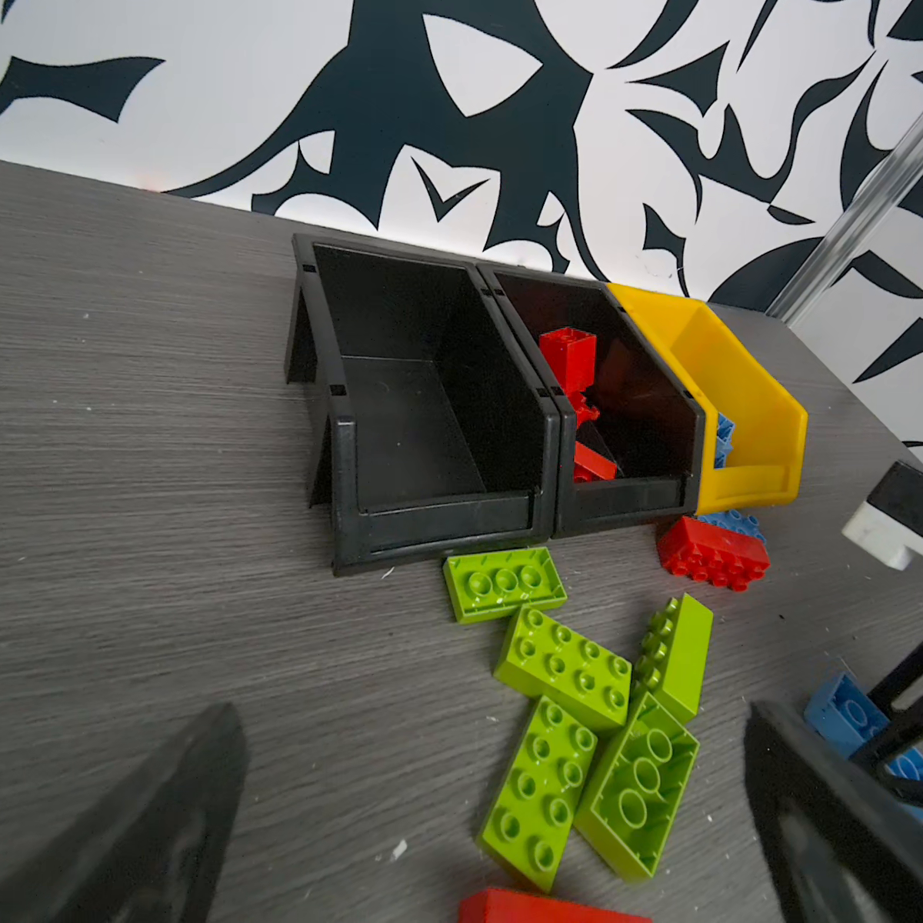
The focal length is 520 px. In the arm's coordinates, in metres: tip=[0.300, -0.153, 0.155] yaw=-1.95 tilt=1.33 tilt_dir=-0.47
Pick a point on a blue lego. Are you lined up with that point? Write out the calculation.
Blue lego: at (733, 521)
Spot straight below the gripper: (338, 902)
Error right in the image ~ 0.238 m
Error up in the image ~ 0.207 m
Image right, in the arm's axes = (cos(yaw), sin(yaw)) = (cos(-1.95), sin(-1.95)) = (-0.370, -0.929)
Image up, in the arm's axes = (-sin(yaw), cos(yaw)) = (0.929, -0.370)
Move = error right * image right + error up * image up = 0.238 * (-0.370, -0.929) + 0.207 * (0.929, -0.370) = (0.104, -0.298) m
Goal = tip + move = (0.300, -0.153) + (0.104, -0.298) = (0.404, -0.451) m
Distance to move = sqrt(0.104**2 + (-0.298)**2) = 0.316 m
Lined up (within 0.02 m)? 0.316 >= 0.02, so no
